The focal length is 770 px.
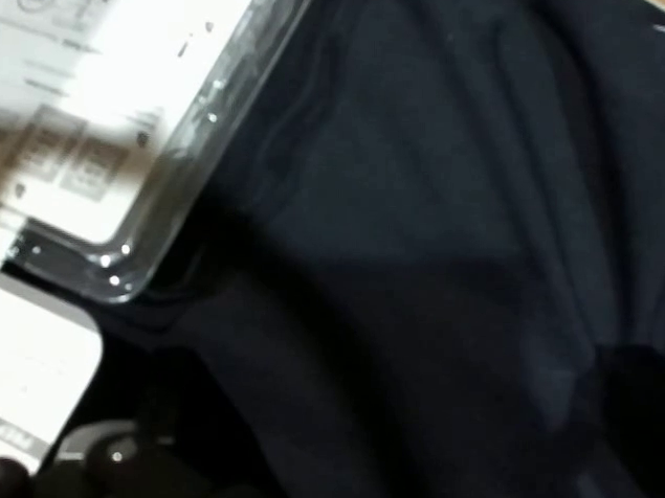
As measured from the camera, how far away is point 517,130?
0.191 metres

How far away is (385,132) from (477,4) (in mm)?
42

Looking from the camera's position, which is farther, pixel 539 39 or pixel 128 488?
pixel 539 39

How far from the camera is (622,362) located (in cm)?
15.9

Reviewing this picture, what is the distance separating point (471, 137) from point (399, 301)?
45 millimetres

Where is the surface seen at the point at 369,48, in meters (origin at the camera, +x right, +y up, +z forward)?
(0.009, 0.051, 0.203)

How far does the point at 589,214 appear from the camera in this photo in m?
0.184

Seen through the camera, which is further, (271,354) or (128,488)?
(271,354)

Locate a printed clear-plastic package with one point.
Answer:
(43,80)

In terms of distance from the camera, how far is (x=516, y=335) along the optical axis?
0.172 metres

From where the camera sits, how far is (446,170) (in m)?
0.188

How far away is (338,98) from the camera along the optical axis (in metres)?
0.199

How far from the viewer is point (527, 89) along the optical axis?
19.6 centimetres

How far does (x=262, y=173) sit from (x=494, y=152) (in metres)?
0.055

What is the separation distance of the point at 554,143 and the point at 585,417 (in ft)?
0.213

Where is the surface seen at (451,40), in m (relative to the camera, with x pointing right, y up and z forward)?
(0.029, 0.052, 0.199)

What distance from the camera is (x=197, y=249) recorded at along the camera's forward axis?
183 mm
